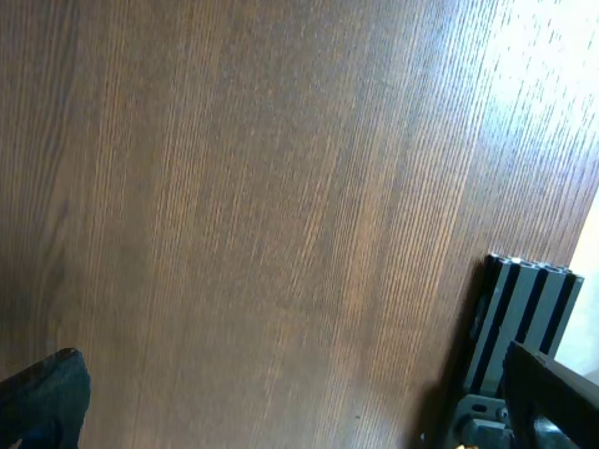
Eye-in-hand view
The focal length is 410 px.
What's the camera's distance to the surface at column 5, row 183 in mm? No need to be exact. About 297 mm.
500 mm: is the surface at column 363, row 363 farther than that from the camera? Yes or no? No.
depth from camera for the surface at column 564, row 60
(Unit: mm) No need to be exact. Around 282 mm.
